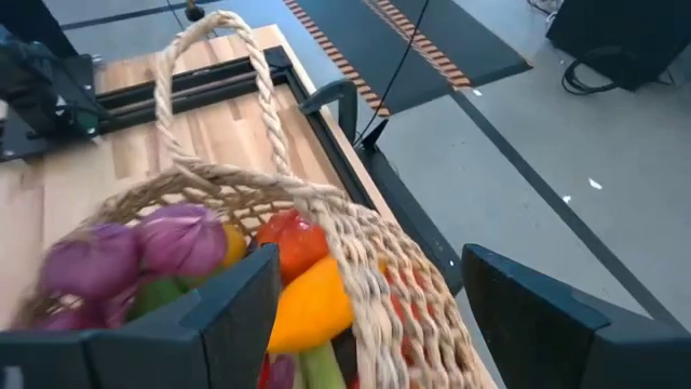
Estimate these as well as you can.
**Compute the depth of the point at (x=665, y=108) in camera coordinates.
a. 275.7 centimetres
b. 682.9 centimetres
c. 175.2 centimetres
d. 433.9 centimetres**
c.

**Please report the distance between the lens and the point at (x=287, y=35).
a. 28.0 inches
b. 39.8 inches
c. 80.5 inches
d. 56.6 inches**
c.

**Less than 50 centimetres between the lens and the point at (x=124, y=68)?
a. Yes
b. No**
b.

